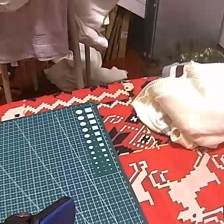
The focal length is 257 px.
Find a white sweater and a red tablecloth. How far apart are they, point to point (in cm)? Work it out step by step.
White sweater: pixel (205, 106), depth ≈ 40.8 cm
Red tablecloth: pixel (219, 176), depth ≈ 40.0 cm
Offset across the image ≈ 11.4 cm
Depth offset = 40.8 - 40.0 = 0.8 cm
Straight-line distance = sqrt(offset across the image^2 + depth offset^2) = sqrt(11.4^2 + 0.8^2) = 11.4 cm
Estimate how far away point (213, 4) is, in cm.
151.5
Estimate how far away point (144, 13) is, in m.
1.51
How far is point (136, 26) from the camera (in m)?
1.65
